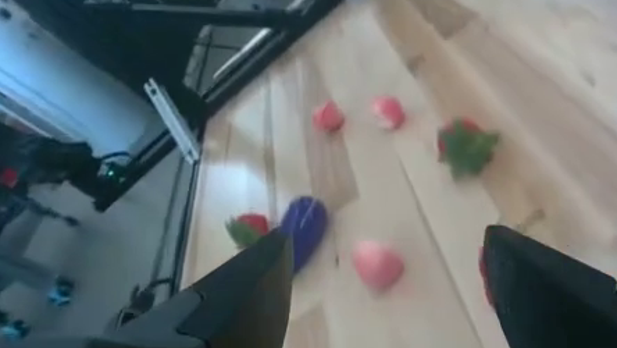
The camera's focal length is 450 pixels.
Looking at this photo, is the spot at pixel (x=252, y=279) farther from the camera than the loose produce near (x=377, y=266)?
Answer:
No.
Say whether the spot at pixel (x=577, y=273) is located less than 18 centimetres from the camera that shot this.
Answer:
Yes.
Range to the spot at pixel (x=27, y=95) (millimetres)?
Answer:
Looks like 3586 millimetres.
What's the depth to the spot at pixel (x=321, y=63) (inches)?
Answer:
Maybe 23.3 inches.
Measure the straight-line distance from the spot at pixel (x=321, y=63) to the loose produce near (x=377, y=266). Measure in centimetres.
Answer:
About 36.7 centimetres apart.
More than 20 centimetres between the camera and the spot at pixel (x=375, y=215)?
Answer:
Yes.
